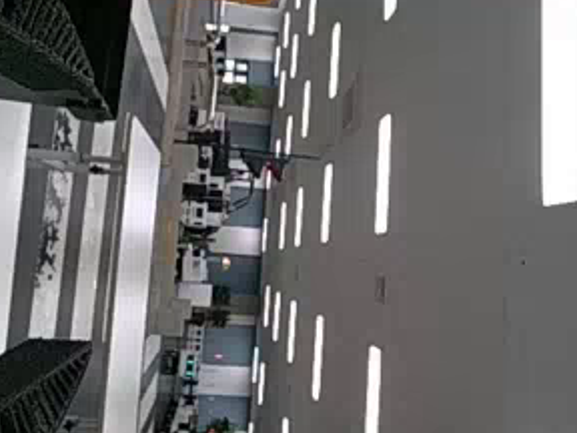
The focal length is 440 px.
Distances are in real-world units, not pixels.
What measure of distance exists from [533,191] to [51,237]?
279.9 centimetres

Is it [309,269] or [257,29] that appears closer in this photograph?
[309,269]

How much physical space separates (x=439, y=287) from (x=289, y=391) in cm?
619.0

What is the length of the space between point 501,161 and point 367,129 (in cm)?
275.2

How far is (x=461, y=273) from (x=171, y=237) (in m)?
5.59

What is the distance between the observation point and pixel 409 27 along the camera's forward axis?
4400 millimetres

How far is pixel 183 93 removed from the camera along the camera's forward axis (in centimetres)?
750.3

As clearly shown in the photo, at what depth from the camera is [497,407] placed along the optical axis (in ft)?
8.58

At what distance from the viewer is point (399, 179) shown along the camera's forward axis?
4.32 m

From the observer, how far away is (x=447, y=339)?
10.525 ft

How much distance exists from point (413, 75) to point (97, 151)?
295.8 cm

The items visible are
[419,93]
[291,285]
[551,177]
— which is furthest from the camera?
[291,285]

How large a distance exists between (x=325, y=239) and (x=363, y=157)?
192.1cm

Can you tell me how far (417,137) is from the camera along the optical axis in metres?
4.00

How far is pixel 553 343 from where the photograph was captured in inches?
87.95

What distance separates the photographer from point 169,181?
7179mm

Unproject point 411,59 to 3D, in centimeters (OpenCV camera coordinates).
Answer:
(118.1, -152.7, 429.2)

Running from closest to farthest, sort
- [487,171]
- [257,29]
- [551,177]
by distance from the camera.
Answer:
[551,177], [487,171], [257,29]

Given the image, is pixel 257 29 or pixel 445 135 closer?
pixel 445 135

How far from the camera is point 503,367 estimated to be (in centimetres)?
259.4

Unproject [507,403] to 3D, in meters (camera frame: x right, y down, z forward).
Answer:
(1.224, 1.054, 2.530)

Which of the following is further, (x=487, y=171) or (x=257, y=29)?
(x=257, y=29)

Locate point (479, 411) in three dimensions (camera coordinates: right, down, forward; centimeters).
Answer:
(117.6, 121.1, 277.7)
